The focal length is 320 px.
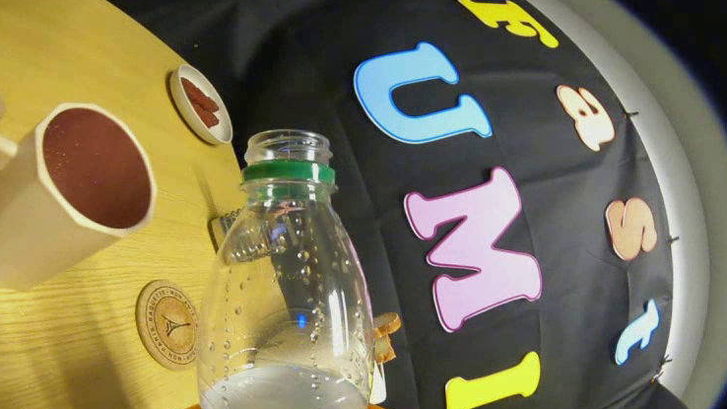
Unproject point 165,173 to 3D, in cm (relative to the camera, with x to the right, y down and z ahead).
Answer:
(-27.3, -6.3, 39.8)

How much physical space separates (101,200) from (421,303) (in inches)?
27.16

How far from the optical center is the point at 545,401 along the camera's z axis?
694mm

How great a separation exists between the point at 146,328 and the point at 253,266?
0.221 metres

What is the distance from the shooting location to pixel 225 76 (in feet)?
2.593

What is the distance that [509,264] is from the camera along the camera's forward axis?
737 millimetres

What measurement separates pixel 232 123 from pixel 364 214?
425mm

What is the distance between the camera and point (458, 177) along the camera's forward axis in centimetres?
75.8

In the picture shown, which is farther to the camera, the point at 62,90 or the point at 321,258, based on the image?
the point at 62,90

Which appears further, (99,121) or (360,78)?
(360,78)

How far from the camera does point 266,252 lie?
90 millimetres

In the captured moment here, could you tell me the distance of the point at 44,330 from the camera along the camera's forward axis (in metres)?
0.119

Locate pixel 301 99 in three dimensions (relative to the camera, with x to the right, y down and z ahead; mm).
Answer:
(-138, -312, 776)

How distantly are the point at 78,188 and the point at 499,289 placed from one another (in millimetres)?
816

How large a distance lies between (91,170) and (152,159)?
10.47 inches

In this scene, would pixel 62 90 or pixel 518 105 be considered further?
pixel 518 105

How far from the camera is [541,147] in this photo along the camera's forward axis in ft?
2.582

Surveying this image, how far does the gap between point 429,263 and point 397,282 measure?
0.091 m

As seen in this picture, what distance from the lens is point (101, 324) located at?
0.570 ft

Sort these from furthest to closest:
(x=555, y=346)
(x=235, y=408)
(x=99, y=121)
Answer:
(x=555, y=346) → (x=99, y=121) → (x=235, y=408)

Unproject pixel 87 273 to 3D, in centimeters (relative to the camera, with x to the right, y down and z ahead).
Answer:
(-22.5, 5.4, 18.9)

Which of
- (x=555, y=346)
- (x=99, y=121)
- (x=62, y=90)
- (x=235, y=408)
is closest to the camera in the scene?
(x=235, y=408)

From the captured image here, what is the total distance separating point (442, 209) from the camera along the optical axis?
745 mm
